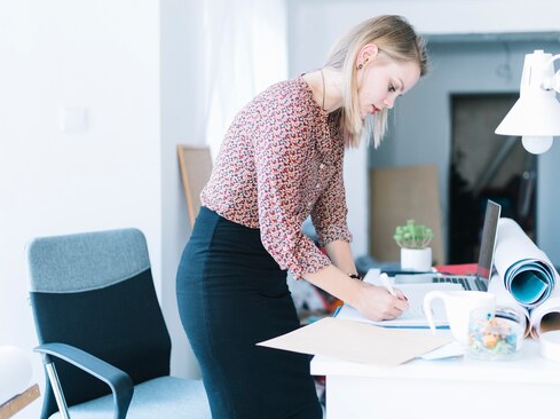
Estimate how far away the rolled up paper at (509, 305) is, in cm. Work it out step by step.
Opposite edges: (488, 282), (529, 333)
True size ≈ 14.8 cm
Size in the image = √((529 − 488)² + (333 − 282)²) = 65 px
Focal length ≈ 720 px
Distance = focal length × true size ÷ size in the image = 720 × 14.8 ÷ 65 = 163.9 cm
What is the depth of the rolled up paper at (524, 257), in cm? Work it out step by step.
Opposite edges: (496, 237), (550, 296)
True size ≈ 18.5 cm
Size in the image = √((550 − 496)² + (296 − 237)²) = 80 px
Distance = focal length × true size ÷ size in the image = 720 × 18.5 ÷ 80 = 166.5 cm
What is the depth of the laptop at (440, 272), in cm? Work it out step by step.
Opposite edges: (398, 282), (496, 202)
True size ≈ 37.5 cm
Size in the image = √((496 − 398)² + (282 − 202)²) = 127 px
Distance = focal length × true size ÷ size in the image = 720 × 37.5 ÷ 127 = 212.6 cm
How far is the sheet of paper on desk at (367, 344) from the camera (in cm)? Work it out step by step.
Opposite edges: (258, 345), (452, 338)
True size ≈ 39.3 cm
Size in the image = √((452 − 258)² + (345 − 338)²) = 194 px
Distance = focal length × true size ÷ size in the image = 720 × 39.3 ÷ 194 = 145.9 cm
